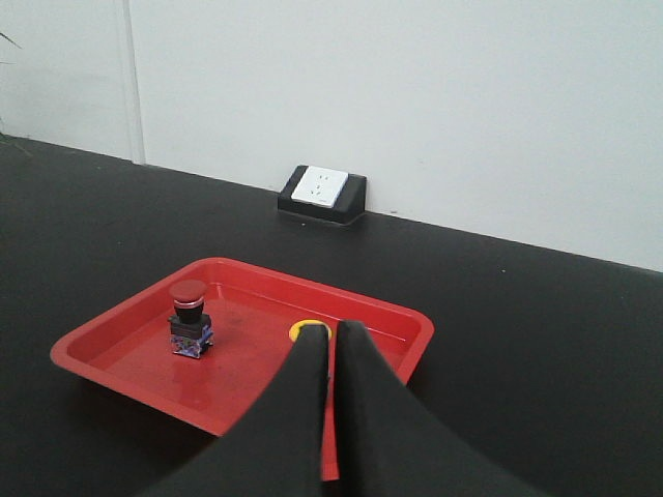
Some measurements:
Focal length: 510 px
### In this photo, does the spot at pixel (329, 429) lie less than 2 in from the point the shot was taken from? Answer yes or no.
no

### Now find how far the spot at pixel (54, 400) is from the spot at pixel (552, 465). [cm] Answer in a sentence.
From the spot at pixel (552, 465) to the spot at pixel (54, 400) it is 45.0 cm.

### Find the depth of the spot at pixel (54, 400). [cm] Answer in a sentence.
From where the picture was taken, the spot at pixel (54, 400) is about 48.5 cm away.

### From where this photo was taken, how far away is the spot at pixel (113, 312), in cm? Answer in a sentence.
The distance from the camera to the spot at pixel (113, 312) is 56.4 cm.

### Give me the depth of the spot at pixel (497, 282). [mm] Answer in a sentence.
The camera sees the spot at pixel (497, 282) at a depth of 742 mm.

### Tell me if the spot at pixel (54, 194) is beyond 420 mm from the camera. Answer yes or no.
yes

